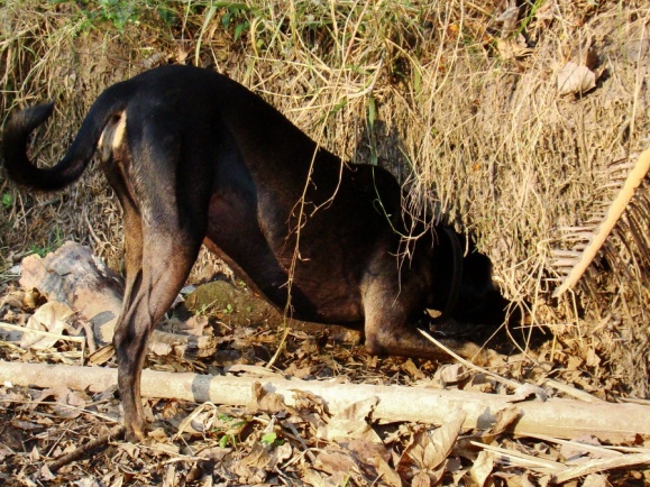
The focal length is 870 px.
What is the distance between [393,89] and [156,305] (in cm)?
158

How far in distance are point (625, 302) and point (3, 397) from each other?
8.30ft

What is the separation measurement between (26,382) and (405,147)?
6.59 feet

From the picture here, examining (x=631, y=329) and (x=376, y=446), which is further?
(x=631, y=329)

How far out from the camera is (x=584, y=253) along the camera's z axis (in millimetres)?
3267

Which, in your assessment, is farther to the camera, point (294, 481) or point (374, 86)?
point (374, 86)

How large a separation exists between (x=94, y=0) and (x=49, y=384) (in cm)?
226

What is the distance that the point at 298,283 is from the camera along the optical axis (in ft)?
13.0

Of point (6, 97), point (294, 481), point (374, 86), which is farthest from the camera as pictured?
point (6, 97)

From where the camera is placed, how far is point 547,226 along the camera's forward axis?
371 cm

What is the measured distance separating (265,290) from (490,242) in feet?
3.43

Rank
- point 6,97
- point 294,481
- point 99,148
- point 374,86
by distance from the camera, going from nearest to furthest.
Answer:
point 294,481 < point 99,148 < point 374,86 < point 6,97

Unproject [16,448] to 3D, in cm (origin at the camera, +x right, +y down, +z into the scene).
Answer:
(-106, 70, 295)

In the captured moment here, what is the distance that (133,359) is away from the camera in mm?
3167

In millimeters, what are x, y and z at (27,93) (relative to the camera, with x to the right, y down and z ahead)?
(-1696, -855, 4899)

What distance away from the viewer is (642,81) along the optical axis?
11.6 feet

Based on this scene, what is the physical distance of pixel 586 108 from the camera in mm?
3644

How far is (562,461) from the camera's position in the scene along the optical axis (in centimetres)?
287

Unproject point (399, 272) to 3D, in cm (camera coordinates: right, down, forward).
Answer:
(34, 13, 400)

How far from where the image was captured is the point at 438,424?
3007mm

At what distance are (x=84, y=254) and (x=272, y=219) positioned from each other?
1173 millimetres

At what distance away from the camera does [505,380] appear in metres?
3.36
